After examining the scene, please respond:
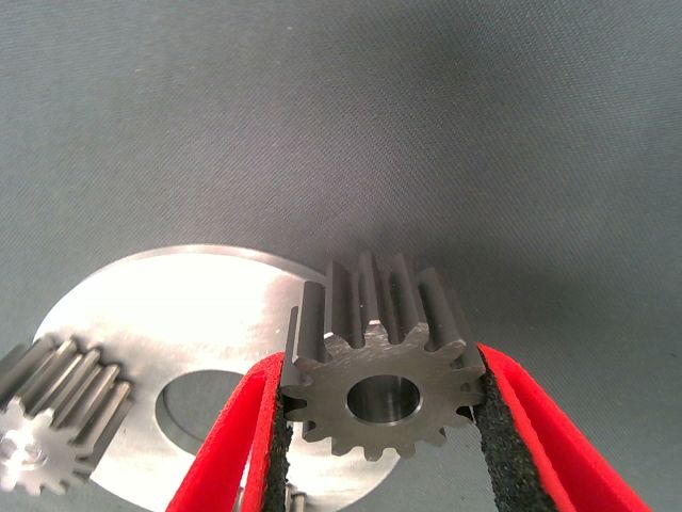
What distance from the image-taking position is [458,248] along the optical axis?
4.99 inches

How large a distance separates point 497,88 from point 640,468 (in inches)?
6.94

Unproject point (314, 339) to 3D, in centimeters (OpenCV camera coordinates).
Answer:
(-0.6, 1.5, 8.1)

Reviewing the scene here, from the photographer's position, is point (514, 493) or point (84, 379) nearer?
point (514, 493)

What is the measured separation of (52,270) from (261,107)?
0.087 meters

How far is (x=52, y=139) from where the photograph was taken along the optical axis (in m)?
0.112

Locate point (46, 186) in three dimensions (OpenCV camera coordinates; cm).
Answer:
(-8.6, -2.3, 11.8)

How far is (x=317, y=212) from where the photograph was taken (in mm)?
121

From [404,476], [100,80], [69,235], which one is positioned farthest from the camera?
[404,476]

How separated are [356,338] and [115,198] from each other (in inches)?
3.44

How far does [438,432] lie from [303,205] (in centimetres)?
7.0

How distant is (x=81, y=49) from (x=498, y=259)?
0.421ft

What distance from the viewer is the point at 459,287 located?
5.24 inches

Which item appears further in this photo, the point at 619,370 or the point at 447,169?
the point at 619,370

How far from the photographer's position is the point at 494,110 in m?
0.108

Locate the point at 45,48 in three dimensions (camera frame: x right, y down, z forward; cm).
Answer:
(-7.4, -5.4, 10.1)

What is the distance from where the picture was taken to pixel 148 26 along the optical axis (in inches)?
3.90

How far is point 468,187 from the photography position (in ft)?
0.387

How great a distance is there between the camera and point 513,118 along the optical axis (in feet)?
0.358

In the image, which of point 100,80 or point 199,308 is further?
point 199,308

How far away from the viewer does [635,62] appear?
0.103 metres

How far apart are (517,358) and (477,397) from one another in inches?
2.87

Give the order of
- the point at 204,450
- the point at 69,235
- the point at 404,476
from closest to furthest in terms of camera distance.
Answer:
the point at 204,450 < the point at 69,235 < the point at 404,476
